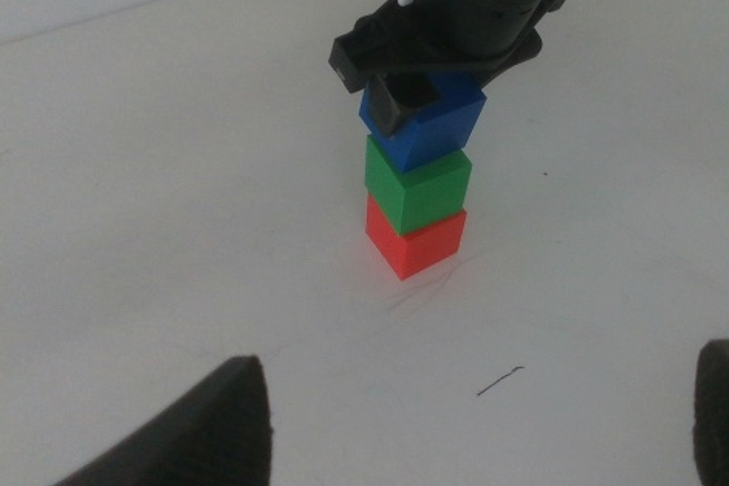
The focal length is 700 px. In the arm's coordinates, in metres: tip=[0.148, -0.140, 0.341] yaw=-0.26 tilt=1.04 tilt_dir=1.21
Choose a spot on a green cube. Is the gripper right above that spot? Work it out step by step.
Green cube: pixel (418, 195)
Where the gripper would land: below the picture
Gap right in the picture ≈ 0.004 m
Gap up in the picture ≈ 0.238 m
Picture right, in the arm's axes = (cos(yaw), sin(yaw)) = (cos(-0.26), sin(-0.26)) = (0.966, -0.257)
Picture up, in the arm's axes = (-sin(yaw), cos(yaw)) = (0.257, 0.966)
Move = gap right × picture right + gap up × picture up = 0.004 × (0.966, -0.257) + 0.238 × (0.257, 0.966) = (0.065, 0.229) m
Goal = tip + move = (0.148, -0.140) + (0.065, 0.229) = (0.213, 0.089) m
Length of the move = √(0.065² + 0.229²) = 0.238 m
Lined up (within 0.02 m)? 0.238 ≥ 0.02, so no
